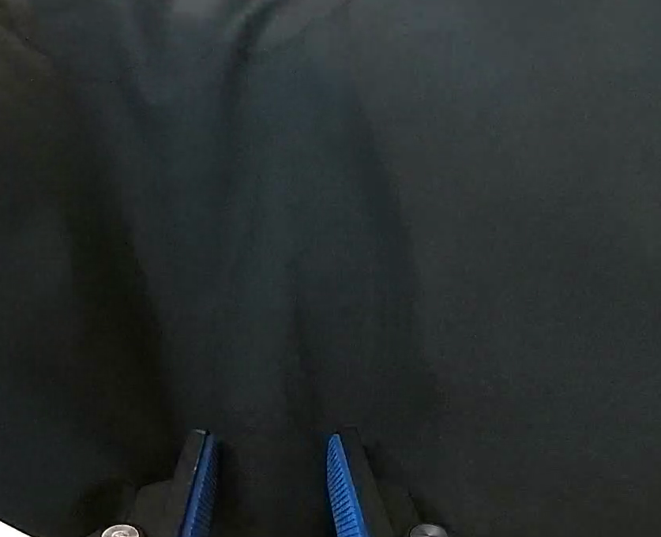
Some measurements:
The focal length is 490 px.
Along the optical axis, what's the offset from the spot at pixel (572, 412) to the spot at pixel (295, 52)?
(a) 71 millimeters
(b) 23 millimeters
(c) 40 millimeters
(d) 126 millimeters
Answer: a
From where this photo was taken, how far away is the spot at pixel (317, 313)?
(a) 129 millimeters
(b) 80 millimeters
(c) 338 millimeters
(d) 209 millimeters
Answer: a
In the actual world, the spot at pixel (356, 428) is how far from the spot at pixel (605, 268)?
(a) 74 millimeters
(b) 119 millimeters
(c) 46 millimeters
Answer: a
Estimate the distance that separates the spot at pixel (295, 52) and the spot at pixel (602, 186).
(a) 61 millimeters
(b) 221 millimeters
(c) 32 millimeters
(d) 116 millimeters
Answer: d
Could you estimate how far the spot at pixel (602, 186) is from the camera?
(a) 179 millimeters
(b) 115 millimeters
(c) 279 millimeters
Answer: b
